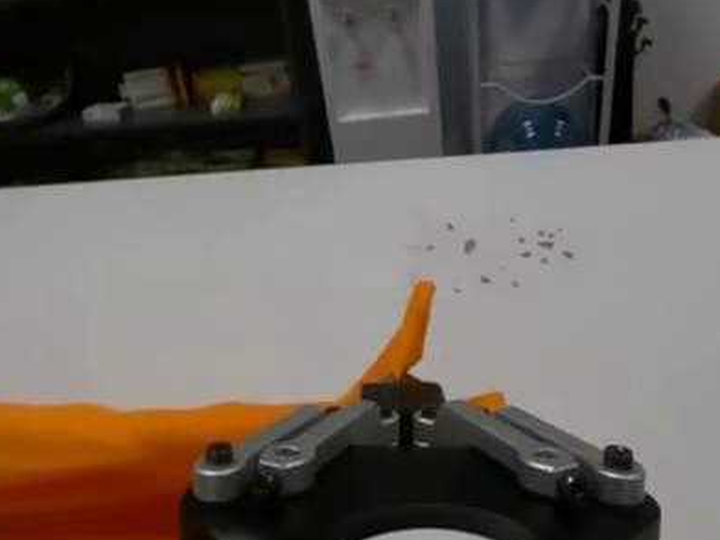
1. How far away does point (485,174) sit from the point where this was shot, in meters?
I'd say 0.532 m.
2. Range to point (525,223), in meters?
0.459 m, roughly.
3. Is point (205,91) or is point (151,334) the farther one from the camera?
Point (205,91).
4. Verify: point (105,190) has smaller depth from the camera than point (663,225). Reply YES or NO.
NO
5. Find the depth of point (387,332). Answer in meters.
Approximately 0.381 m.
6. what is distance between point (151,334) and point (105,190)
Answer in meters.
~0.263 m
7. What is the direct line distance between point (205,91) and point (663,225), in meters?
Straight line: 1.671 m.
